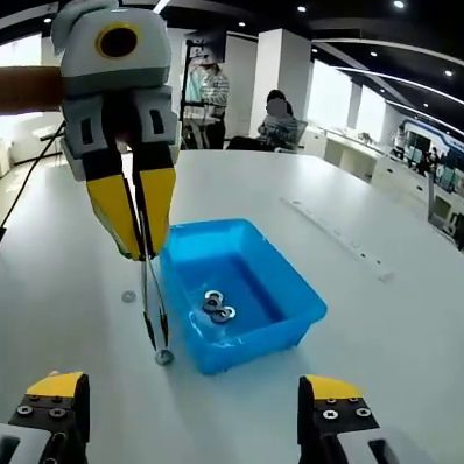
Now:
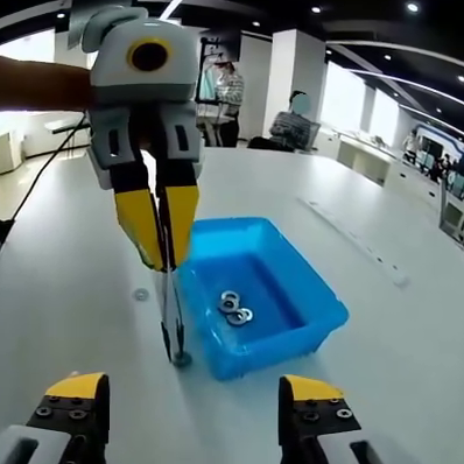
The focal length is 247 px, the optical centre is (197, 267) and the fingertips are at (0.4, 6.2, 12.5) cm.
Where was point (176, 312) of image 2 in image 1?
[158, 302]
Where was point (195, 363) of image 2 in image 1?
[178, 360]
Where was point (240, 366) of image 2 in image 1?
[224, 361]
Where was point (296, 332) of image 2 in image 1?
[277, 327]
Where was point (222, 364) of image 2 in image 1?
[205, 360]
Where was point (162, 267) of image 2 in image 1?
[140, 256]
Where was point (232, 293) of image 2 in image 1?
[215, 292]
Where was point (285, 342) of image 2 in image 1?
[266, 336]
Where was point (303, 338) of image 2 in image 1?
[284, 332]
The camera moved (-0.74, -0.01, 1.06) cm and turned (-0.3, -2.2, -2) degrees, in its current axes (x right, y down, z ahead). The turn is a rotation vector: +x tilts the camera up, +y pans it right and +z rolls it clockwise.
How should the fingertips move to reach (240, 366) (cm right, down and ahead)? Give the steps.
Same point in image 1: (224, 361)
Lens distortion: too large to triangulate
Estimated depth ≈ 16.8 cm
Right of the camera ≈ 3.2 cm
Down from the camera ≈ 7.3 cm
From the fingertips = (right, down, depth) − fingertips = (3.2, 7.3, 16.8) − (0.4, 6.2, 12.5) = (2.8, 1.1, 4.3) cm
Between the fingers? no
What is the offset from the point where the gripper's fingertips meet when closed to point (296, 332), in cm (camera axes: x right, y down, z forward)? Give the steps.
Same point in image 1: (277, 327)
Lens distortion: too large to triangulate
Estimated depth ≈ 16.3 cm
Right of the camera ≈ 7.1 cm
Down from the camera ≈ 4.7 cm
From the fingertips = (right, down, depth) − fingertips = (7.1, 4.7, 16.3) − (0.4, 6.2, 12.5) = (6.7, -1.5, 3.8) cm
Between the fingers? no
